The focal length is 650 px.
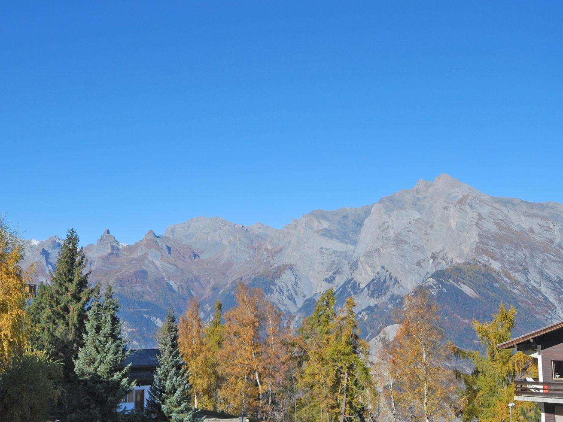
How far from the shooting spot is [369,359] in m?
63.4

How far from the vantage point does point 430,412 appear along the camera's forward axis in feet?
178

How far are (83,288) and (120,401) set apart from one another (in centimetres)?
2253

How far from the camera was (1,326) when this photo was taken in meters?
34.9

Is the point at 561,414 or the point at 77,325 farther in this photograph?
the point at 77,325

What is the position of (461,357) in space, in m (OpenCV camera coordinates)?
(14.31, 11.71, 53.68)

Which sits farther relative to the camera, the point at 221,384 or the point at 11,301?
the point at 221,384

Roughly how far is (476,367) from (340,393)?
519 inches

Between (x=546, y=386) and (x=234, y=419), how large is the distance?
32.6 metres

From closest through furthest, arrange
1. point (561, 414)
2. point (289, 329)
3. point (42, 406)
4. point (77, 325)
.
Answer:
point (42, 406)
point (561, 414)
point (77, 325)
point (289, 329)

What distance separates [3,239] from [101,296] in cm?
895

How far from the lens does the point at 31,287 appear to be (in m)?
44.1

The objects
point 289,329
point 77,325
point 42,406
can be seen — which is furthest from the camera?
point 289,329

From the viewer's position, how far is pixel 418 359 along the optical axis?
54.7 metres

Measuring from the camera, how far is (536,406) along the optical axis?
45.6 meters

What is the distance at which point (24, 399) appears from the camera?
90.4 ft

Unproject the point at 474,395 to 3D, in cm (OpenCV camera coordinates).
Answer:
(1515, 1462, 5326)

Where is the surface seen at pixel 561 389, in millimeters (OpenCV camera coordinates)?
(13402, 8592, 32740)

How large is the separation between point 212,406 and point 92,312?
39.4m

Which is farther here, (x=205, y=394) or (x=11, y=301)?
(x=205, y=394)

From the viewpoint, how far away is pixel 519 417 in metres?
47.4

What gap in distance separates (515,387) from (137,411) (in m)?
19.8

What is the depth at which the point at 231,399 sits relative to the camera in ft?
209
